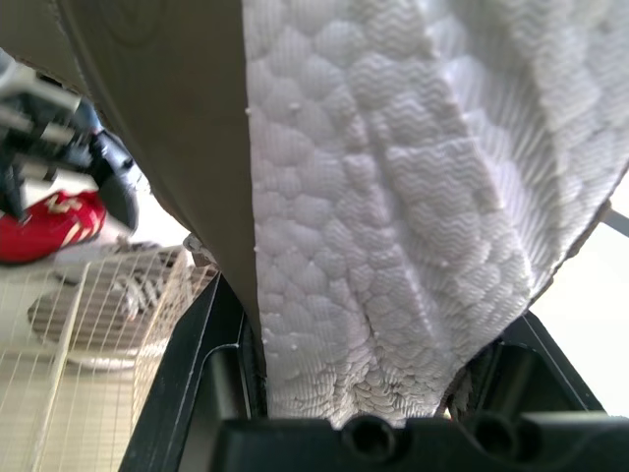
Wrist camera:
How far back from the lens is the sole at pixel (393,197)?
Approx. 62 mm
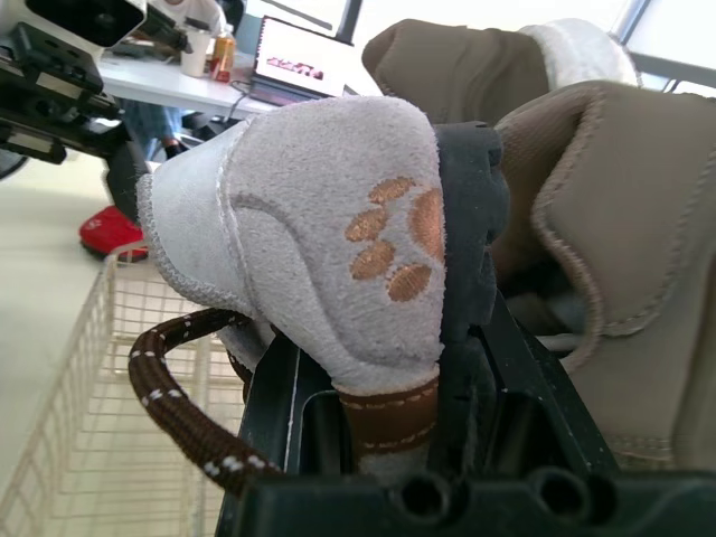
How far back from the lens is the spot at pixel (22,93)?
Approx. 191 mm
